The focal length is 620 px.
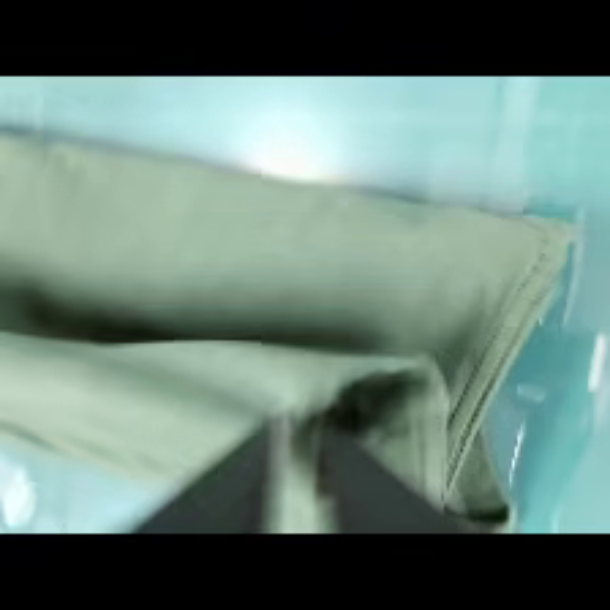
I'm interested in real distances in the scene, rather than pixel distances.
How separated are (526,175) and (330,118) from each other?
0.090 meters

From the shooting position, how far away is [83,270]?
0.992 ft

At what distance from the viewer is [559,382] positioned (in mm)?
273

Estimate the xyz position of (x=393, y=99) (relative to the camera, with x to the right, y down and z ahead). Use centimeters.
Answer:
(5.7, -10.7, 27.9)

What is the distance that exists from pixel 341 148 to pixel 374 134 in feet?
0.051

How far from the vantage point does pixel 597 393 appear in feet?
0.884

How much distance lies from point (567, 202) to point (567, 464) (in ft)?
0.374

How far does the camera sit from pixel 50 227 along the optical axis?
0.303 meters

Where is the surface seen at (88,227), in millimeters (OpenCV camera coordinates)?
(-85, -54, 301)

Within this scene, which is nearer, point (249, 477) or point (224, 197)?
point (249, 477)

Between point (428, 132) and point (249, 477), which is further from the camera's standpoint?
point (428, 132)

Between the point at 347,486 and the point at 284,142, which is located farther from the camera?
the point at 284,142

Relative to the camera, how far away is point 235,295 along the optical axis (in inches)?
11.32

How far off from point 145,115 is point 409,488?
256 mm

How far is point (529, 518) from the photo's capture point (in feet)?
0.937

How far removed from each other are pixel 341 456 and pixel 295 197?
16.9cm

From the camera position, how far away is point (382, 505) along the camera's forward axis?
4.40 inches

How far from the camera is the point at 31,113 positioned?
1.078 ft

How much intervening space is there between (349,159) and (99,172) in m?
0.120

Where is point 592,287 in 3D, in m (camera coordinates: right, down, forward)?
(0.138, -0.022, 0.264)

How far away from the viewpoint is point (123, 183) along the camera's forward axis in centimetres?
29.9
